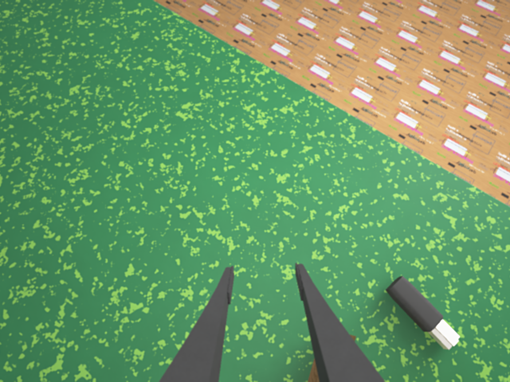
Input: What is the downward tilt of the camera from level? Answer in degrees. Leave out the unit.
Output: 67
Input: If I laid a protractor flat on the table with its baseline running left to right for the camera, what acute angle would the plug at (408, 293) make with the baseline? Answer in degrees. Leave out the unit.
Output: 51
